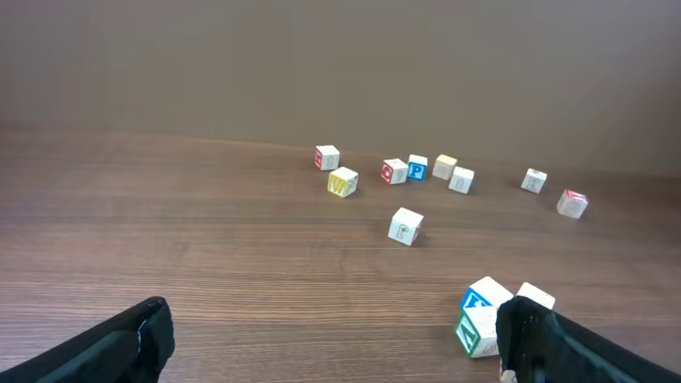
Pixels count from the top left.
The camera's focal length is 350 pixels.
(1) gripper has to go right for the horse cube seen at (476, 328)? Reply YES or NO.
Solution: YES.
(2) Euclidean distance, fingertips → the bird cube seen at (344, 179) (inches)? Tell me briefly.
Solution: It's 15.0 inches.
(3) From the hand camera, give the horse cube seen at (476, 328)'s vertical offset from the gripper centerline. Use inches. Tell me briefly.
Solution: Looks like 6.0 inches down.
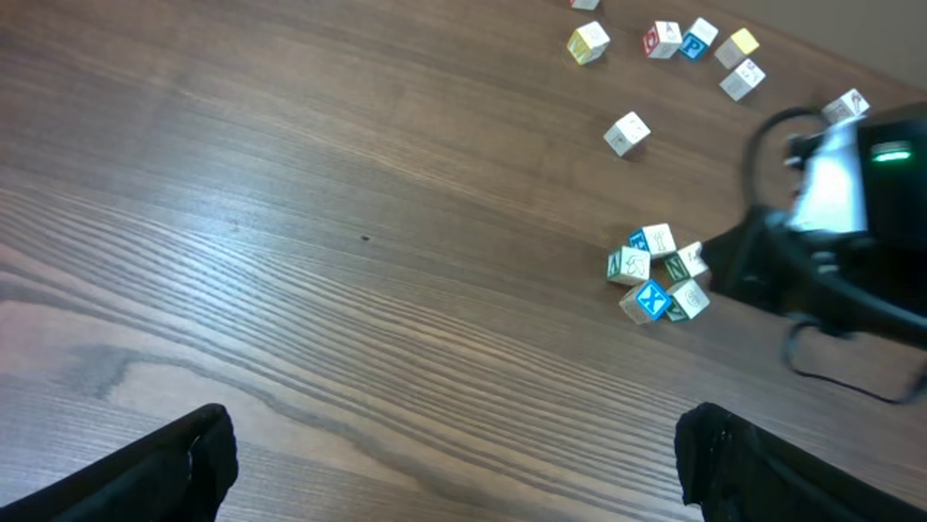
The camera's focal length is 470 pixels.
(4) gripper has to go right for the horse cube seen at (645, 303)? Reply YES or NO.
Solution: YES.
